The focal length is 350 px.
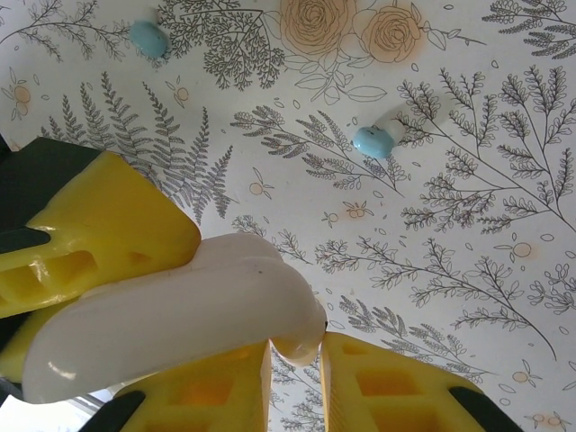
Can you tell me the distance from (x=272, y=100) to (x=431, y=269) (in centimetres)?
14.0

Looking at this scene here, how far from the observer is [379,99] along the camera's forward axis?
191mm

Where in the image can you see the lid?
[171,315]

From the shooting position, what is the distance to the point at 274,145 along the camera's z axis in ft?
0.700

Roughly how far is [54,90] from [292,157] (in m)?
0.172

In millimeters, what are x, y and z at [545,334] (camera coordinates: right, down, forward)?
(155, 72, 211)

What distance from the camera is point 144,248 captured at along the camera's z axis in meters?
0.090

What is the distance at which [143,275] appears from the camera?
0.094 meters

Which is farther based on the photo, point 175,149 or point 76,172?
point 175,149

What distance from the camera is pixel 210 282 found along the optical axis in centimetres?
8.3

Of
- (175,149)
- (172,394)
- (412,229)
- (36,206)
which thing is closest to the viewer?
(172,394)

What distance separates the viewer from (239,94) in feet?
0.683

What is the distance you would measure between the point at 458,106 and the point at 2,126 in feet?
1.023

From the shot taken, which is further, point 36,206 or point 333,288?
point 333,288

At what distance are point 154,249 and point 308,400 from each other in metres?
0.232

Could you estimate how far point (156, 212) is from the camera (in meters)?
0.097

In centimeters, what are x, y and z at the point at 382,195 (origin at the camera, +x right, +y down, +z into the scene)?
(5.4, -1.2, 20.8)

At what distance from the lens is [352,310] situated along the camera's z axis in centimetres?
23.8
